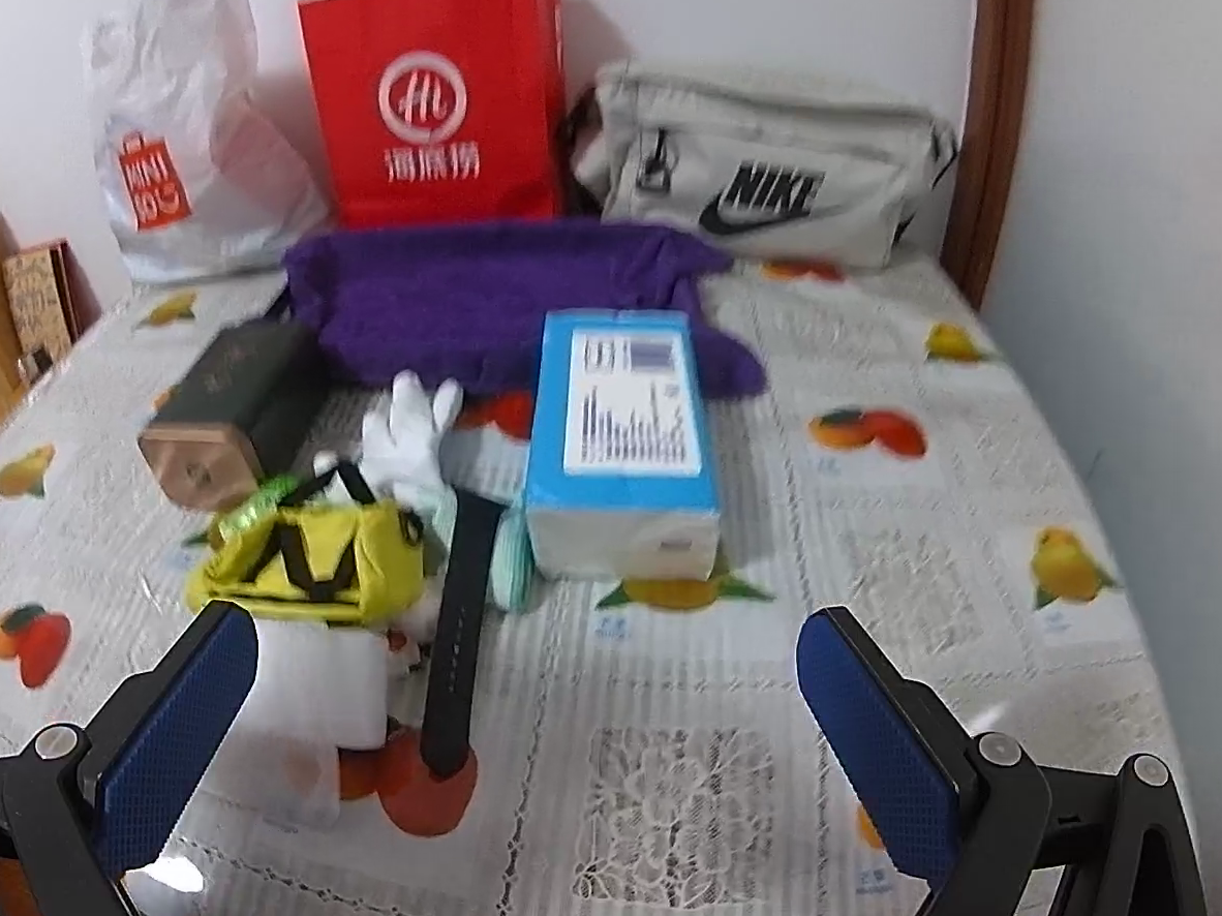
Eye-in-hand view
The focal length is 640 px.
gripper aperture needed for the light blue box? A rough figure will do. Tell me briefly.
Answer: Around 87mm, I'd say.
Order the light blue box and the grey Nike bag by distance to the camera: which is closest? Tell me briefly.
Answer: The light blue box, it seems.
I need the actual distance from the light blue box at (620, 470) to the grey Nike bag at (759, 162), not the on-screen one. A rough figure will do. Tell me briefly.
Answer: I'd say 375mm.
